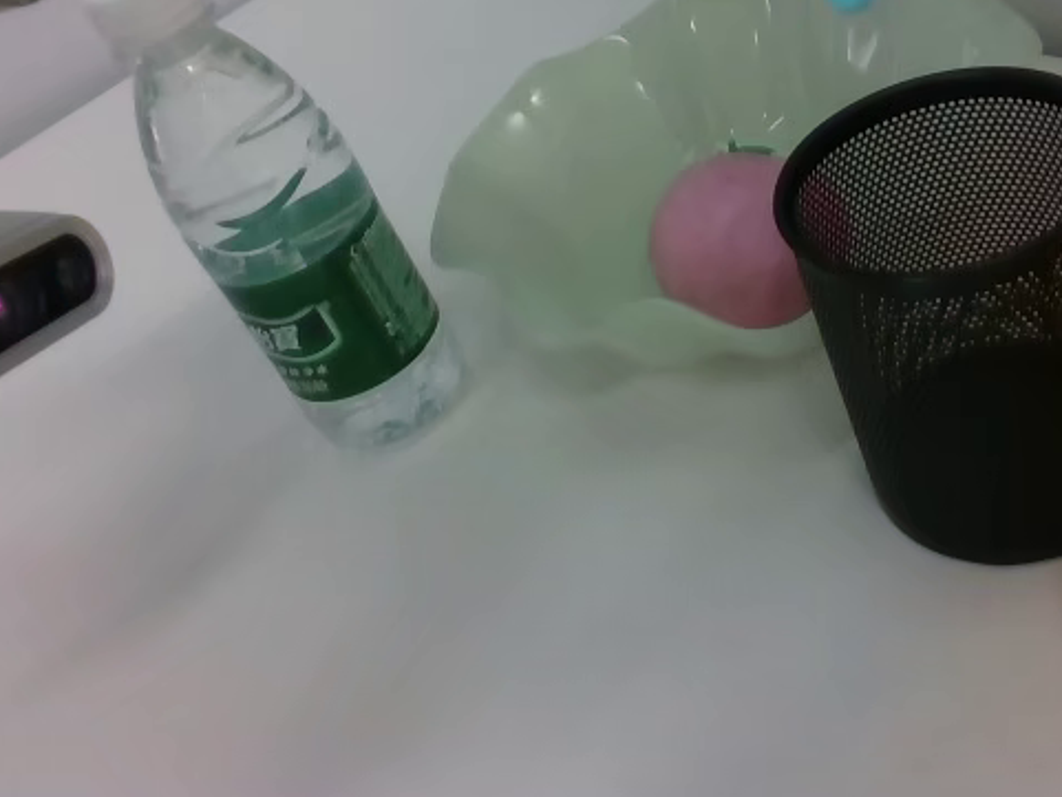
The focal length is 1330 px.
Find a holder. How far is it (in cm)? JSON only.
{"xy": [979, 321], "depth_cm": 30.1}
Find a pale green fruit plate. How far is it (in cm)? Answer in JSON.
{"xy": [524, 166], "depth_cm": 51.5}
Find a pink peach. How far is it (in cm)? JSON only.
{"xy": [727, 243], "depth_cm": 41.7}
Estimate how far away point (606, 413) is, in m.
0.451
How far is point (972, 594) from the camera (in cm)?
34.9
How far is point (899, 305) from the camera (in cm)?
30.1
